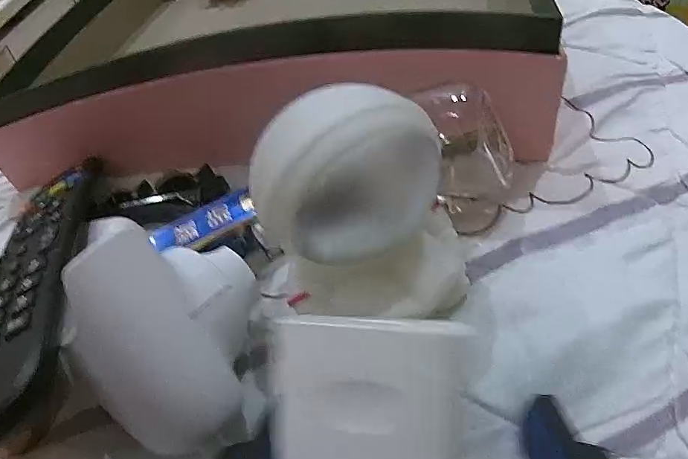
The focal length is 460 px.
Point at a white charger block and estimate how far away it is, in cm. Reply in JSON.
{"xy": [367, 419], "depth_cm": 8.9}
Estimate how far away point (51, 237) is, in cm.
11.1
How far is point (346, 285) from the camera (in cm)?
11.3
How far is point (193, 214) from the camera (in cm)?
13.9
